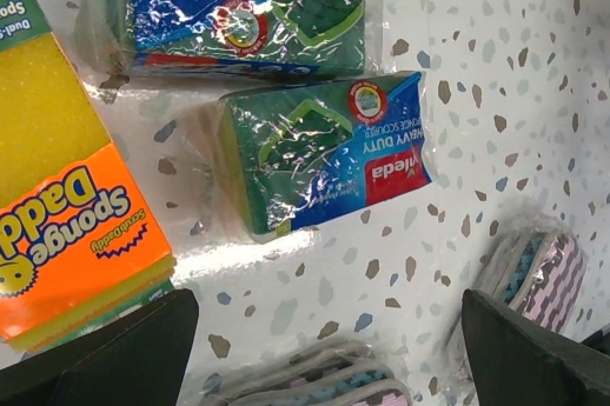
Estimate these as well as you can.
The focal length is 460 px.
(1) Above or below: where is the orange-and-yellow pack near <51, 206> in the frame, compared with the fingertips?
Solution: Above
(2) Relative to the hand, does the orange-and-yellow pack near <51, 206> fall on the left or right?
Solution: Left
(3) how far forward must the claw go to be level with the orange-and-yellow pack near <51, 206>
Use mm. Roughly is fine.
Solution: Approximately 38mm
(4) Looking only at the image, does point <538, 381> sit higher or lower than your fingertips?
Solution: Lower
